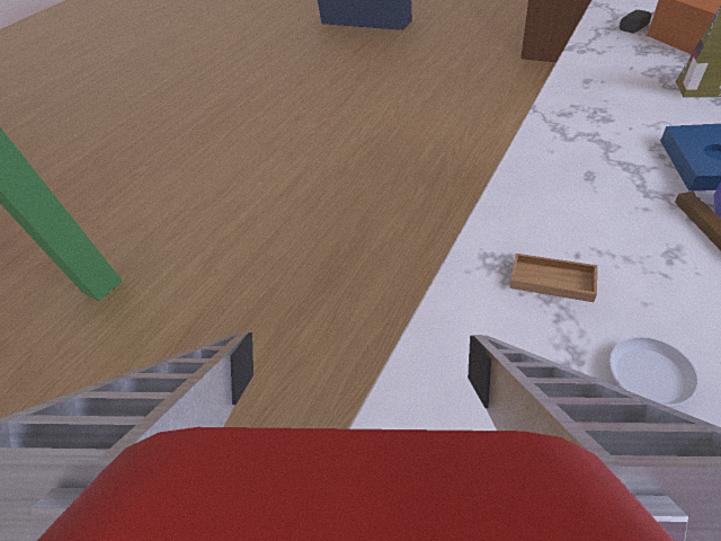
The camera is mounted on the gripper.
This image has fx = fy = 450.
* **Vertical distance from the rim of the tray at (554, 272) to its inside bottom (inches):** 0.3
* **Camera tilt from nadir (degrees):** 43
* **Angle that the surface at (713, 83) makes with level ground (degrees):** 90
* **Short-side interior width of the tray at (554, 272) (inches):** 1.1
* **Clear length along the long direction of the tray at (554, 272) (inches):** 2.4
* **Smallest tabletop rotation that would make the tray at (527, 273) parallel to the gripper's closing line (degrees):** 19
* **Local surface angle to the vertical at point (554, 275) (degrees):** 90
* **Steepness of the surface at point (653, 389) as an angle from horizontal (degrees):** 0
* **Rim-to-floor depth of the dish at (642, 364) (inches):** 0.3
